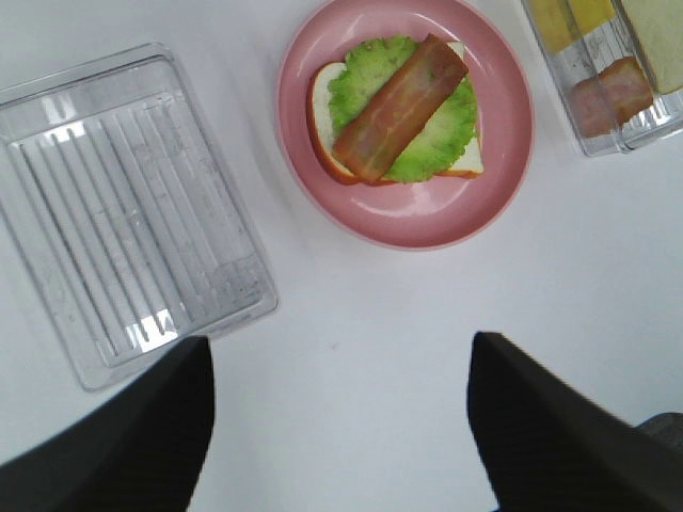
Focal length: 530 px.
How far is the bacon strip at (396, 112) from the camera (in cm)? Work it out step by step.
Actual span ≈ 12.2 cm
Opposite edges: (350, 168), (450, 49)
Span in the image = sqrt((450 - 350)^2 + (168 - 49)^2) = 155 px
Distance = focal length * actual span / span in the image = 530 * 12.2 / 155 = 41.7 cm
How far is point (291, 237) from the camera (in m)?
0.404
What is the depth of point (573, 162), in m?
0.466
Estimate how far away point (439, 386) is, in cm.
42.1
